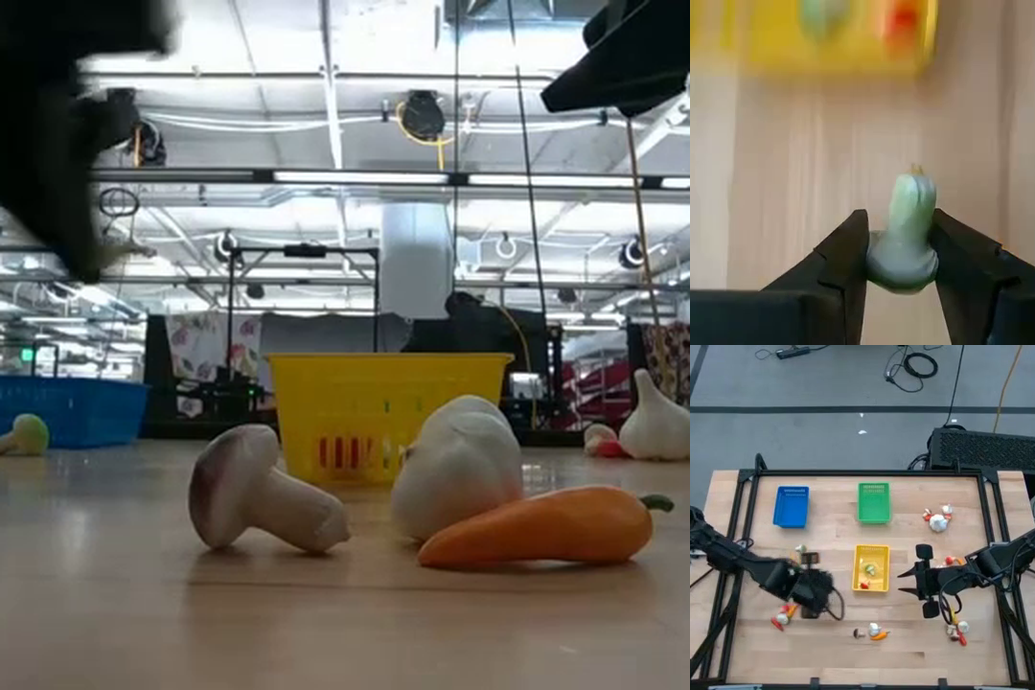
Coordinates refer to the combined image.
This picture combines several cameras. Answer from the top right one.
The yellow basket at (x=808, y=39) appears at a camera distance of 0.228 metres.
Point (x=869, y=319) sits 0.198 metres from the camera.
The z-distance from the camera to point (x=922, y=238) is 0.091 metres.
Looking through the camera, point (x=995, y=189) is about 0.186 metres away.
